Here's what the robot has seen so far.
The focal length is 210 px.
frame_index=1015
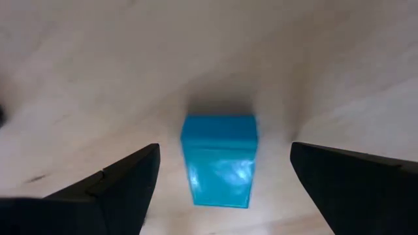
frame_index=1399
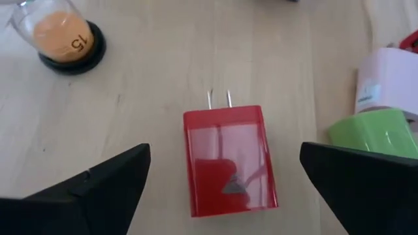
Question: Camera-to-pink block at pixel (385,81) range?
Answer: In this image, the depth of the pink block at pixel (385,81) is roughly 131 mm.

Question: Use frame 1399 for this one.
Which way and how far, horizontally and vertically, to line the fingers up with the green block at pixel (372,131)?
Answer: The alignment correction needed for the green block at pixel (372,131) in the gripper's frame is 79 mm right and 8 mm up.

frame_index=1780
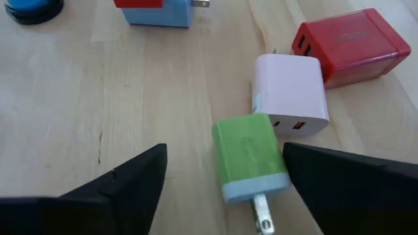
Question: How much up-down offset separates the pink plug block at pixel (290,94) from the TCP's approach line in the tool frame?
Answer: In the tool frame, the up-or-down offset from the tool line to the pink plug block at pixel (290,94) is 25 mm up.

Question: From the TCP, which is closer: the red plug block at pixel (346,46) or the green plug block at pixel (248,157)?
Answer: Checking the red plug block at pixel (346,46) against the green plug block at pixel (248,157), the one nearer my gripper is the green plug block.

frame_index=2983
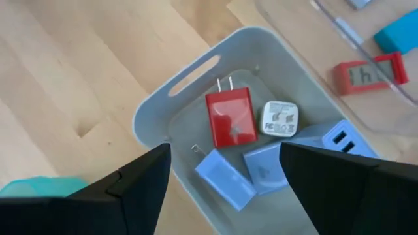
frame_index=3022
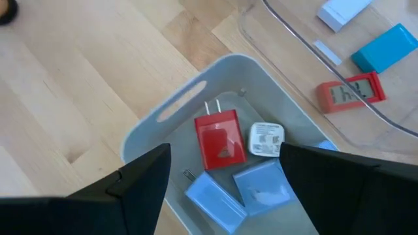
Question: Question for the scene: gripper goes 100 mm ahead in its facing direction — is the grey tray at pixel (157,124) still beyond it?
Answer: no

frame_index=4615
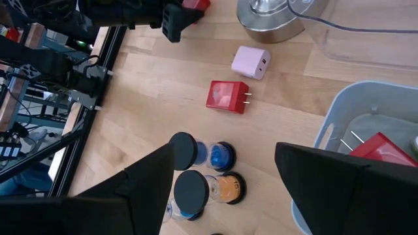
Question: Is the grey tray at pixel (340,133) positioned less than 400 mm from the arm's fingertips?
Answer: yes

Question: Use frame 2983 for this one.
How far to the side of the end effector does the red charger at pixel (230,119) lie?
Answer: Measured sideways from the fingers, the position of the red charger at pixel (230,119) is 11 mm right.

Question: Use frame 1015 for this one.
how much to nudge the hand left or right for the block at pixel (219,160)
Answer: Measured left/right from the fingertips, the block at pixel (219,160) sits 6 mm left.

